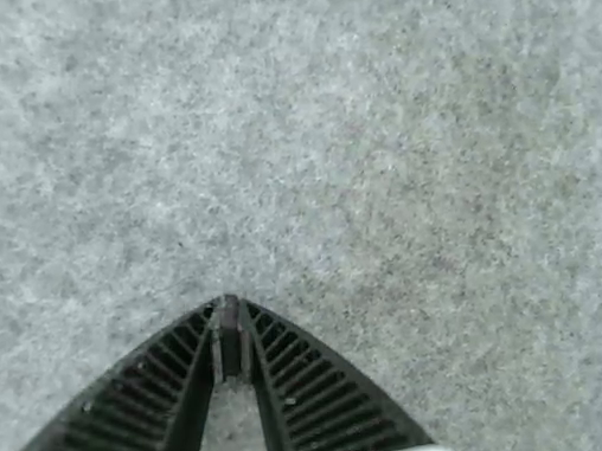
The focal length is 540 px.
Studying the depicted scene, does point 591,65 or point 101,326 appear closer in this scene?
point 101,326

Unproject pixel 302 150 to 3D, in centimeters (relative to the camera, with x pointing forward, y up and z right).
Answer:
(13.1, 1.8, 0.0)

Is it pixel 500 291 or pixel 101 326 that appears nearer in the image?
pixel 101 326

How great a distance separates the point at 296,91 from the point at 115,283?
0.062m

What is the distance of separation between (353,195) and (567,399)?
0.261ft

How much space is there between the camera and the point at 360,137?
0.441ft

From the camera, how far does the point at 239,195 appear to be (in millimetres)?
127

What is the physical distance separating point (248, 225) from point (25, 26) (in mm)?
66

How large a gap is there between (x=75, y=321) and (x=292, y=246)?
5.2 centimetres

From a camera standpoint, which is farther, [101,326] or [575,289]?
[575,289]

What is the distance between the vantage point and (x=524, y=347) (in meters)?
0.146

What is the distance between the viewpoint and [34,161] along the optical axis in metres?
0.116

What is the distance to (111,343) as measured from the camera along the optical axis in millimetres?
120

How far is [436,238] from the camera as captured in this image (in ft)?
0.458

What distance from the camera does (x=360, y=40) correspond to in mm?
134

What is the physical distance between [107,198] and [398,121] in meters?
0.073

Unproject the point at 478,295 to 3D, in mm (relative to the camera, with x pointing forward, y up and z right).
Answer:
(143, -18, 45)

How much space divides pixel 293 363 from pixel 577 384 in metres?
0.091

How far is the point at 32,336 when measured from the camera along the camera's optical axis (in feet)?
0.380

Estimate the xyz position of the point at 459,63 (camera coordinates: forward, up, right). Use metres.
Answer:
(0.141, 0.041, 0.040)

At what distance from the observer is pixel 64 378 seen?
0.385ft
